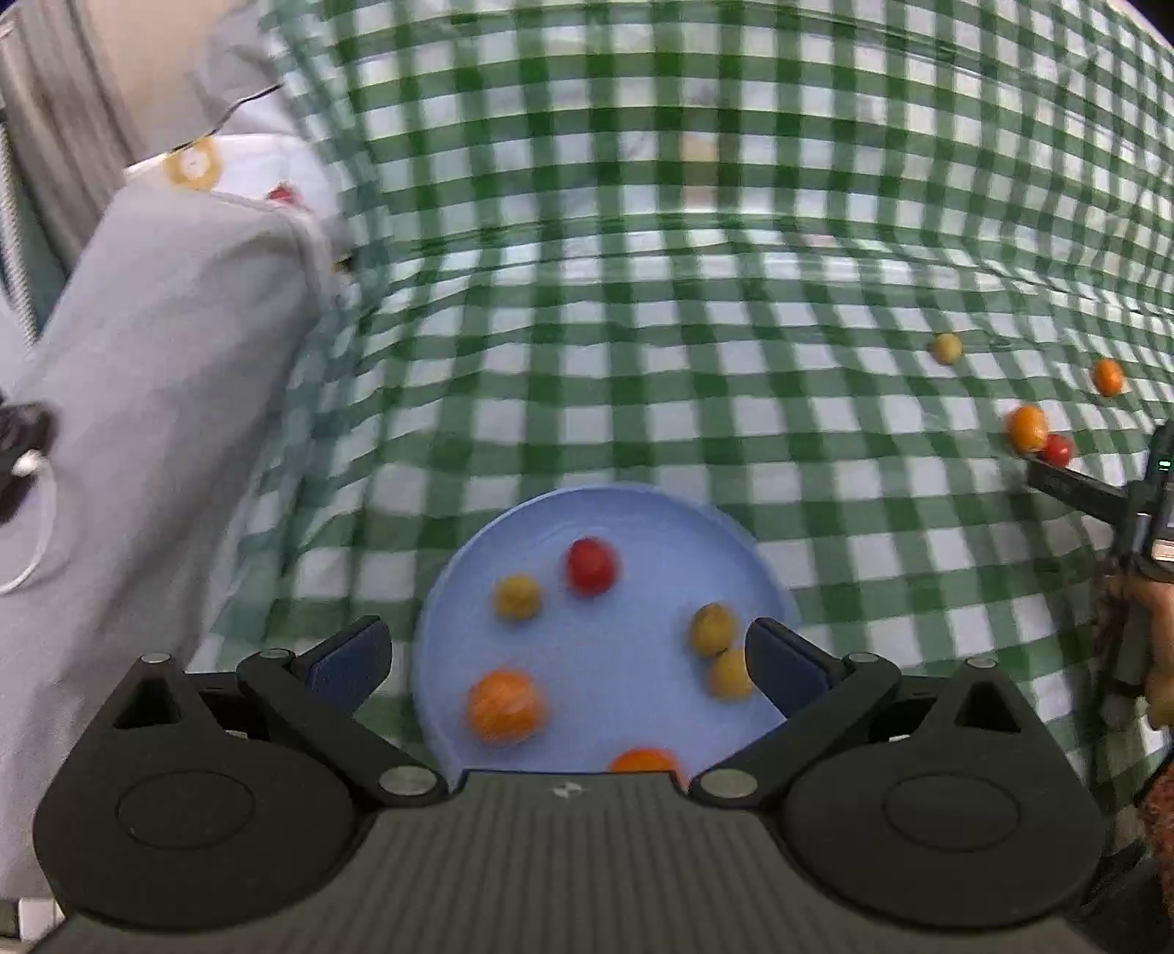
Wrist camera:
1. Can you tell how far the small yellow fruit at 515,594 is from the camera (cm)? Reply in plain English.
From the viewpoint of this photo, the small yellow fruit at 515,594 is 28.8 centimetres away.
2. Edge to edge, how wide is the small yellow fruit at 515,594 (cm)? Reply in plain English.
Side to side, the width of the small yellow fruit at 515,594 is about 2.6 centimetres.
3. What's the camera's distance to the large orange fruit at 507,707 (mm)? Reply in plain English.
The distance from the camera to the large orange fruit at 507,707 is 242 millimetres.
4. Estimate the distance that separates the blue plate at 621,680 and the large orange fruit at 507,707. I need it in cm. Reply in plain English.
The distance from the blue plate at 621,680 to the large orange fruit at 507,707 is 6.4 centimetres.
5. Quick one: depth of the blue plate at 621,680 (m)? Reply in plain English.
Along the camera's viewing axis, the blue plate at 621,680 is 0.273 metres out.
